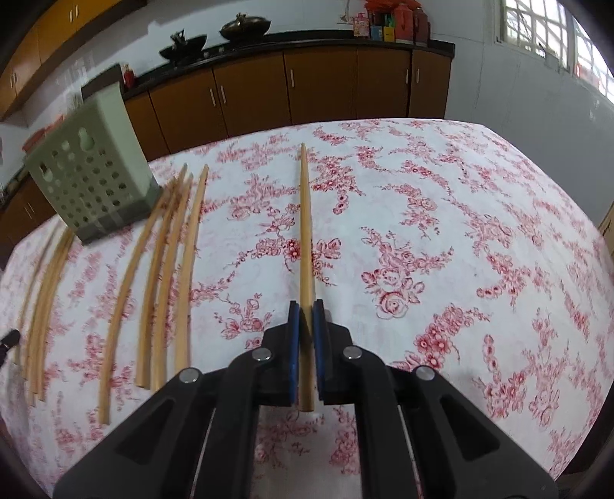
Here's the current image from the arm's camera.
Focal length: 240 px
Checking: how far is the spot at x=195, y=138 from my camera right now (centimetres)?
That's 113.2 centimeters.
Checking: how far is the spot at x=213, y=357 from my camera right now (centimetres)?
It's about 11.6 centimeters away.
The spot at x=313, y=48 or the spot at x=296, y=112, which one's closer?
Pretty sure it's the spot at x=313, y=48.
What is the Euclidean distance between the spot at x=213, y=357 and the spot at x=296, y=112 (centimetres)?
Estimated: 135.9 centimeters.
Looking at this photo, what's the depth of the spot at x=129, y=188 (centimetres)?
About 17.6 centimeters.
How far from the camera would you say the spot at x=468, y=110 is (centimetres)?
About 107.8 centimeters.
Compute the norm of the vector from the spot at x=129, y=188 to the spot at x=313, y=48. Measure in centimetres.
roughly 125.1 centimeters
